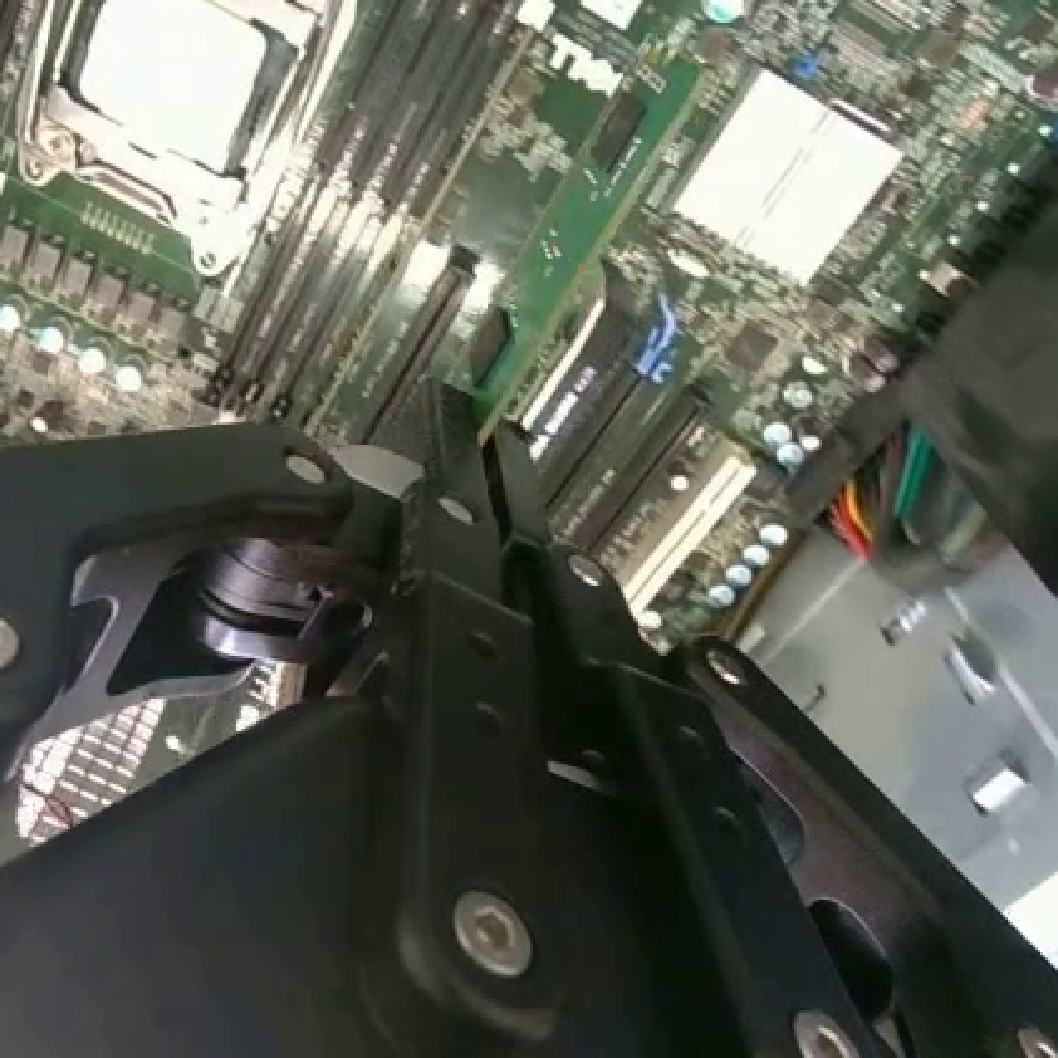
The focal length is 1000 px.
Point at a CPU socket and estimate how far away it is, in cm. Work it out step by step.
Pixel: (192, 33)
Edge pixels: (36, 47), (318, 107)
Span in pixels = sqrt((318 - 36)**2 + (107 - 47)**2) = 288 px
Physical span ~ 7.9 cm
Depth = focal length * physical span / span in pixels = 1000 * 7.9 / 288 = 27.4 cm
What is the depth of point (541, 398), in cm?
23.5
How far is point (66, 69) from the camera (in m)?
0.27
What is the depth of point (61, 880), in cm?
6.3
